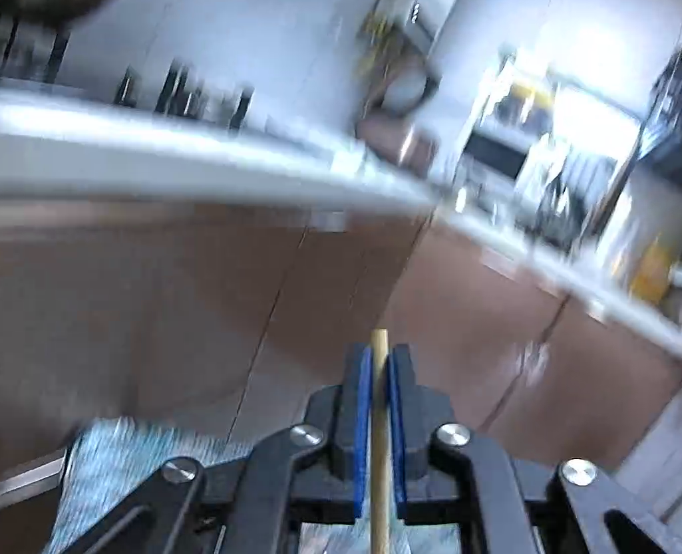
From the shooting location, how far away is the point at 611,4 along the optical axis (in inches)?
45.85

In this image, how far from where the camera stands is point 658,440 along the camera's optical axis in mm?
795

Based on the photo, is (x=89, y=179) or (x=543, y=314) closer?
(x=89, y=179)

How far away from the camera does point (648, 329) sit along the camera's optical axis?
850mm

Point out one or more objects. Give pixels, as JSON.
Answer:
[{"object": "wooden chopstick", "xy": [380, 499]}]

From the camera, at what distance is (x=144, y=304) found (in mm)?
397

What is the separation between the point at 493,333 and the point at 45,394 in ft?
3.41

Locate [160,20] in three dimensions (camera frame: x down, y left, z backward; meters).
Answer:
(-0.556, 0.420, -0.715)

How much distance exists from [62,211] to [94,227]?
0.123 ft

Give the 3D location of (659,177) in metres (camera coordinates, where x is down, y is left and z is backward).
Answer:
(-0.371, -1.228, -1.195)

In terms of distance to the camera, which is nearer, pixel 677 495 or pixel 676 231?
pixel 677 495

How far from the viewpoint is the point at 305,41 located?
1114 millimetres

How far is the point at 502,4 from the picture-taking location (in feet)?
4.55

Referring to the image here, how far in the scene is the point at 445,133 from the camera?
1.60 metres

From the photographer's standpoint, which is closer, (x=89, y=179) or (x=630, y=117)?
(x=89, y=179)

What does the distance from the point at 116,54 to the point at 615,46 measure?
5.809 feet

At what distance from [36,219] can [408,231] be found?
0.88m

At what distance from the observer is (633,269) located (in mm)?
1255
